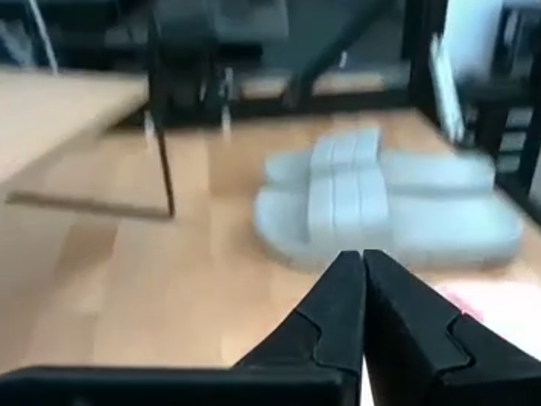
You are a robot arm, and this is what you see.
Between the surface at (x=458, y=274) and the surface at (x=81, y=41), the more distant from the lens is the surface at (x=81, y=41).
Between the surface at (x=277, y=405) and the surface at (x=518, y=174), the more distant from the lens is the surface at (x=518, y=174).
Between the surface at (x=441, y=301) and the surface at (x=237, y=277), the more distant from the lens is the surface at (x=237, y=277).
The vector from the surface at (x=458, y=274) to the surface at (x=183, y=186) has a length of thirty-two centimetres.
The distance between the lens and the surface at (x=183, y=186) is fifty-nine centimetres.
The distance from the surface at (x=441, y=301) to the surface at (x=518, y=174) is eighty-eight centimetres.
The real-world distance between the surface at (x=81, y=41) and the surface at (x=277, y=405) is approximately one hundred five centimetres.
